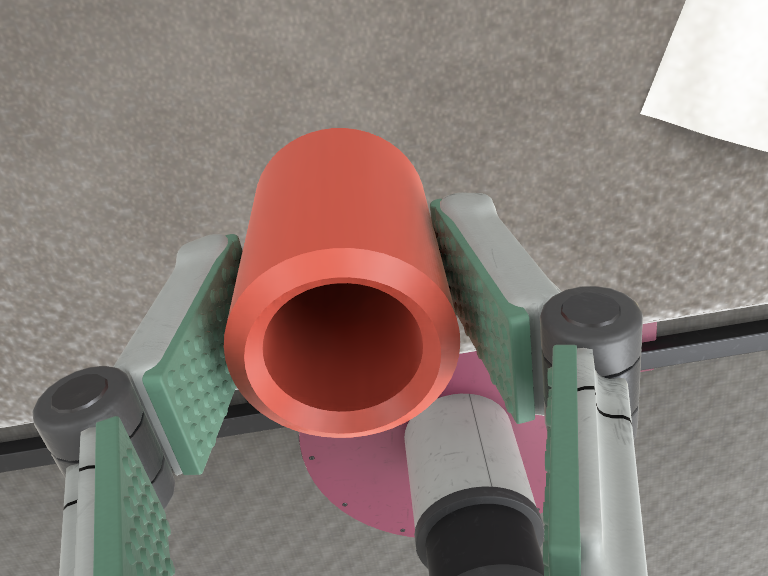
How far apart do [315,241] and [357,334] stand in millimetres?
43

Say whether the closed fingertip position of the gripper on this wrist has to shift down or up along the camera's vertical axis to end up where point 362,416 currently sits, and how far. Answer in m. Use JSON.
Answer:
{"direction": "down", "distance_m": 0.026}

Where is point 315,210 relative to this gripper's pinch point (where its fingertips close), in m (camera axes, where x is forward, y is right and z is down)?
(-0.023, -0.004, -0.014)

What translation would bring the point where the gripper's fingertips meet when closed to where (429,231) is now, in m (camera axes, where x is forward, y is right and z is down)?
(-0.009, 0.018, -0.011)

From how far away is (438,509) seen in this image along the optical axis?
0.869 meters

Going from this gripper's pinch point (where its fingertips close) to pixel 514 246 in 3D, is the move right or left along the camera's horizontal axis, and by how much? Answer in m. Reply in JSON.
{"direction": "right", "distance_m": 0.034}

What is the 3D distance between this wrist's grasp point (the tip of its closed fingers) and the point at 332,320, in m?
0.014

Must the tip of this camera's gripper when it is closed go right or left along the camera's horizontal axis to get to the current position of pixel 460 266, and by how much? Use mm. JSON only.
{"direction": "right", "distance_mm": 24}

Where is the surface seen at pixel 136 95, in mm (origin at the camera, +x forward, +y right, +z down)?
(291, -101, -78)

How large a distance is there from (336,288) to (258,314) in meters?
0.057

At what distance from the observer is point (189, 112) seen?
0.970 feet

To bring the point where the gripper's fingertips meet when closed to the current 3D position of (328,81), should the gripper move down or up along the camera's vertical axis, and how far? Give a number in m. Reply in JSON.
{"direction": "up", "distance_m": 0.084}

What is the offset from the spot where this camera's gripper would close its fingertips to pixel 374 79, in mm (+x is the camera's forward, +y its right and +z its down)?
(135, 5, -85)

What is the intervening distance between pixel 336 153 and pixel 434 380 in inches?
2.23

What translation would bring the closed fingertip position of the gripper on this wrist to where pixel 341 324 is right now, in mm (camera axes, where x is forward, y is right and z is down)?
(9, -1, 10)

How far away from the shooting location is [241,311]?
0.414 ft

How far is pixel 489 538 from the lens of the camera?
822 mm

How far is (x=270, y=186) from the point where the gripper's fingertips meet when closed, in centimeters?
2.7

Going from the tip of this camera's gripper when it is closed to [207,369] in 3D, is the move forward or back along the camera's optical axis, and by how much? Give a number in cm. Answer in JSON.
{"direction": "back", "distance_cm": 2.0}

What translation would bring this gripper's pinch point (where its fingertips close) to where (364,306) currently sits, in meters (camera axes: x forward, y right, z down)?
(0.014, 0.004, 0.005)
